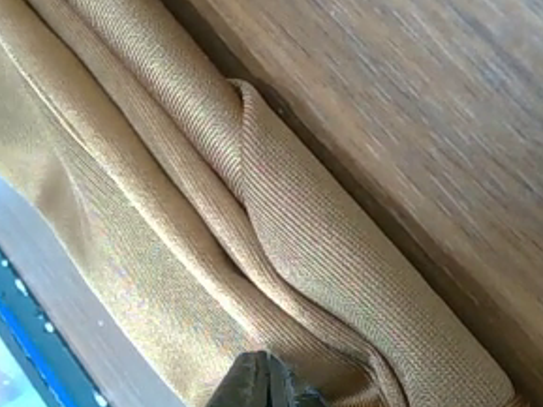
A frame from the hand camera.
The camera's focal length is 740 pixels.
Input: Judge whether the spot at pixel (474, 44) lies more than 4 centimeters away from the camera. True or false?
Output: True.
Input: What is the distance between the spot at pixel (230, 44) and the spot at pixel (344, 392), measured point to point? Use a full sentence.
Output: The segment joining the spot at pixel (230, 44) and the spot at pixel (344, 392) has a length of 6.0 centimeters.
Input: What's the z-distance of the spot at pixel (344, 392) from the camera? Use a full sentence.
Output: The image puts the spot at pixel (344, 392) at a depth of 12.0 centimeters.
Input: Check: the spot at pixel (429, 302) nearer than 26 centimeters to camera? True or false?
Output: True.
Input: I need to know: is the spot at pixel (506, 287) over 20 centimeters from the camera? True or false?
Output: False.
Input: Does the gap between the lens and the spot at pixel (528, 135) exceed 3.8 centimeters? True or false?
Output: True.
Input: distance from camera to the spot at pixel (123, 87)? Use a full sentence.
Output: The camera sees the spot at pixel (123, 87) at a depth of 13.0 centimeters.
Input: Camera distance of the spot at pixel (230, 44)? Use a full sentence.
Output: The spot at pixel (230, 44) lies at roughly 12.1 centimeters from the camera.
